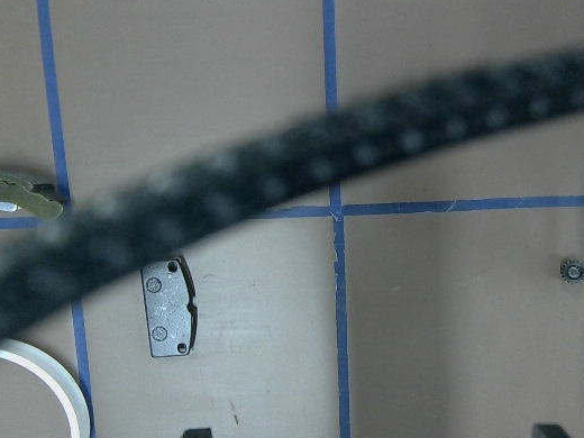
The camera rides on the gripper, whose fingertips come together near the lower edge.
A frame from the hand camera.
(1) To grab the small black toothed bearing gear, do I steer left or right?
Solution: Right.
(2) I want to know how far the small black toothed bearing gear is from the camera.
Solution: 477 mm.
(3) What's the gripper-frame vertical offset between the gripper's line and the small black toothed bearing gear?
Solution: 2 mm up.
